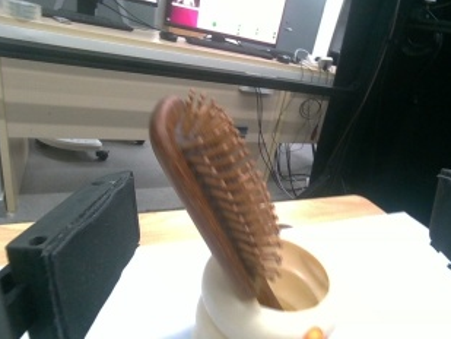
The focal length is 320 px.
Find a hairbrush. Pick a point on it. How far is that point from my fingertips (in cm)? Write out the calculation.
Where the fingertips would meet: pixel (277, 184), depth ≈ 11.4 cm
Hairbrush: pixel (200, 151), depth ≈ 15.2 cm
Forward = object depth - fingertip depth = 15.2 - 11.4 = 3.8 cm
Right of the fingertips ≈ -3.3 cm
Down from the fingertips ≈ -1.3 cm
Straight-line distance = sqrt(forward^2 + right^2 + down^2) = sqrt(3.8^2 + (-3.3)^2 + (-1.3)^2) = 5.2 cm
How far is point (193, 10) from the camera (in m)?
1.53
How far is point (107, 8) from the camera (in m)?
1.65
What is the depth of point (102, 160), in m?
1.81
